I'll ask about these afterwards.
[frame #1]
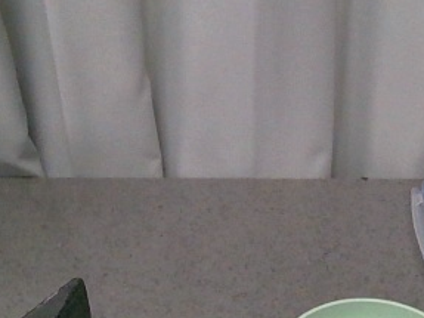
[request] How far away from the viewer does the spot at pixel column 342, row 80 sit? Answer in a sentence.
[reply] As far as I can tell, the spot at pixel column 342, row 80 is 608mm from the camera.
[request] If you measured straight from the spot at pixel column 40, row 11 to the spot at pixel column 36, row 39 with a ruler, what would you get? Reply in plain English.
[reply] Straight-line distance, the spot at pixel column 40, row 11 to the spot at pixel column 36, row 39: 32mm.
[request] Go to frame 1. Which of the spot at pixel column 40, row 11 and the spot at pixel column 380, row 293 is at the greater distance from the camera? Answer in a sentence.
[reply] Out of the spot at pixel column 40, row 11 and the spot at pixel column 380, row 293, the one further from the camera is the spot at pixel column 40, row 11.
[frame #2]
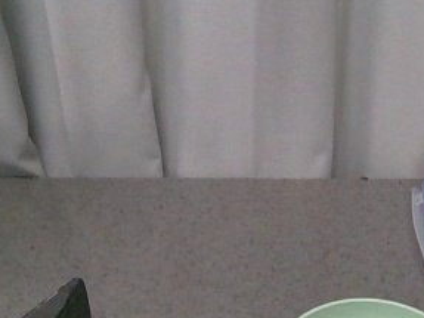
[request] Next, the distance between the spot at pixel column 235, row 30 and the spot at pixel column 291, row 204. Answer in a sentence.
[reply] Measured in 3D, the distance from the spot at pixel column 235, row 30 to the spot at pixel column 291, row 204 is 186mm.
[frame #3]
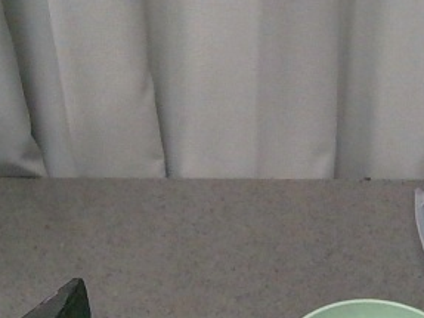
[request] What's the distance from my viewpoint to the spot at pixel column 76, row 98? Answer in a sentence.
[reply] Looking through the camera, the spot at pixel column 76, row 98 is about 628mm away.
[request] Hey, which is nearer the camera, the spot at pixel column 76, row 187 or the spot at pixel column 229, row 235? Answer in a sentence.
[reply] Checking the spot at pixel column 76, row 187 against the spot at pixel column 229, row 235, the one with less depth is the spot at pixel column 229, row 235.
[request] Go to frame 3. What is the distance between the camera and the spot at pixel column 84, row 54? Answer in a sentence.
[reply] The camera sees the spot at pixel column 84, row 54 at a depth of 600mm.
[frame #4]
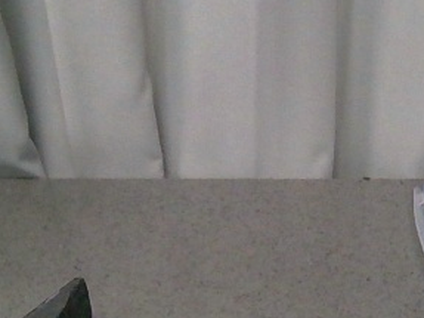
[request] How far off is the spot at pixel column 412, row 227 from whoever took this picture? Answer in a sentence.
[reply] The spot at pixel column 412, row 227 sits 562mm from the camera.
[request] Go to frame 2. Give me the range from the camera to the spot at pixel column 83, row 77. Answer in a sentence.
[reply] From where the picture was taken, the spot at pixel column 83, row 77 is about 614mm away.
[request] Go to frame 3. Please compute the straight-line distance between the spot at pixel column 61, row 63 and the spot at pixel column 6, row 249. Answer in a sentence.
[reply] The straight-line distance between the spot at pixel column 61, row 63 and the spot at pixel column 6, row 249 is 189mm.
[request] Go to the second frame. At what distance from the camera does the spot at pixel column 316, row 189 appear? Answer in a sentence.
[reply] The spot at pixel column 316, row 189 appears at a camera distance of 628mm.
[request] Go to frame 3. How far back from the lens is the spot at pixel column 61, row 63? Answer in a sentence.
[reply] The estimated depth of the spot at pixel column 61, row 63 from the camera is 607mm.
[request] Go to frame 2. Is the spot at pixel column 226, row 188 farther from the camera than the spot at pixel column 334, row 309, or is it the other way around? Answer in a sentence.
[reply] Between the spot at pixel column 226, row 188 and the spot at pixel column 334, row 309, the greater distance from the camera belongs to the spot at pixel column 226, row 188.
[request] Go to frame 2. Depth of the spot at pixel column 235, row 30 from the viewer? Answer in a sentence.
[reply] Seen from the camera, the spot at pixel column 235, row 30 lies at a depth of 573mm.
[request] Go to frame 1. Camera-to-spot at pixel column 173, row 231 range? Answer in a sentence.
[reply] The spot at pixel column 173, row 231 has a depth from the camera of 583mm.
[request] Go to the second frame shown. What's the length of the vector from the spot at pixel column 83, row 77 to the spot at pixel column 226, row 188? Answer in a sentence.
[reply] The vector from the spot at pixel column 83, row 77 to the spot at pixel column 226, row 188 has a length of 188mm.
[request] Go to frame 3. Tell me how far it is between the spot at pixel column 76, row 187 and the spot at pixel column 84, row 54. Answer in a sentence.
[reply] The segment joining the spot at pixel column 76, row 187 and the spot at pixel column 84, row 54 has a length of 152mm.
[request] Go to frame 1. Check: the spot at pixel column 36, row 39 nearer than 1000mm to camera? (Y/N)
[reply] Y
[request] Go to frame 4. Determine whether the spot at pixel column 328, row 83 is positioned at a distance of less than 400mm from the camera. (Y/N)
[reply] N
